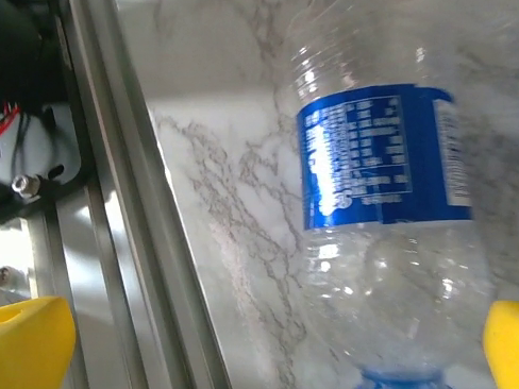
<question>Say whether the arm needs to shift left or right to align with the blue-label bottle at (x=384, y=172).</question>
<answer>Right</answer>
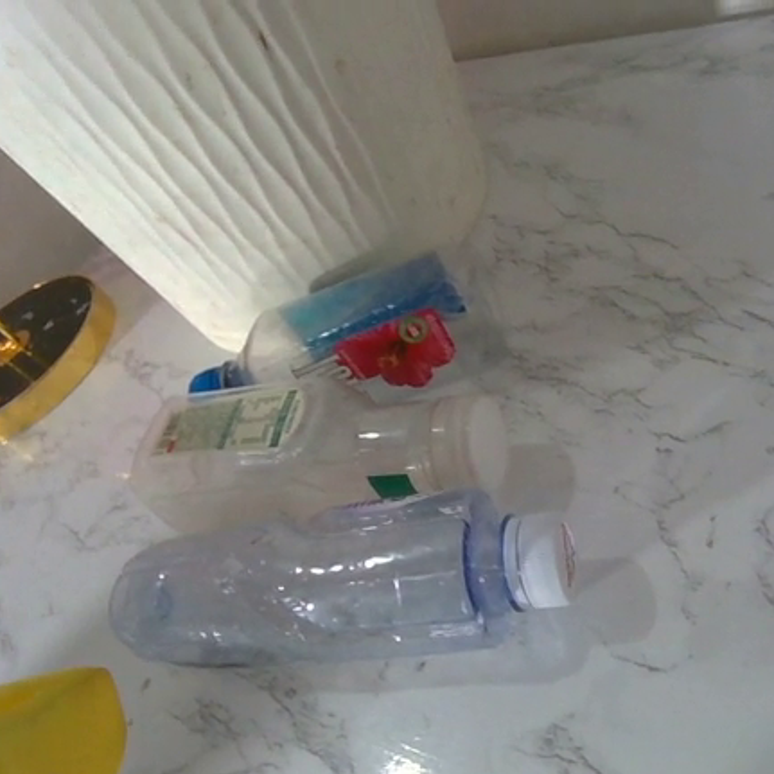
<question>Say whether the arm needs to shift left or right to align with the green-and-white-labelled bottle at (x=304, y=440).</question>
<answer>Left</answer>
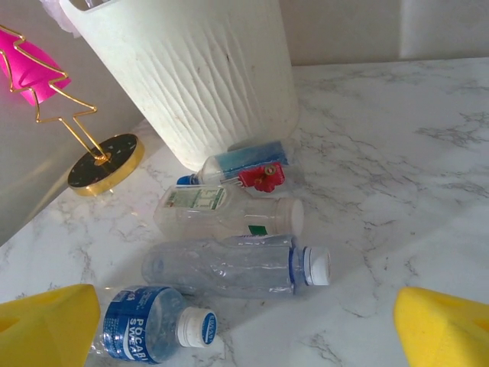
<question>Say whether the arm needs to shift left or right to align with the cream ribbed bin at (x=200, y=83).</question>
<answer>Left</answer>
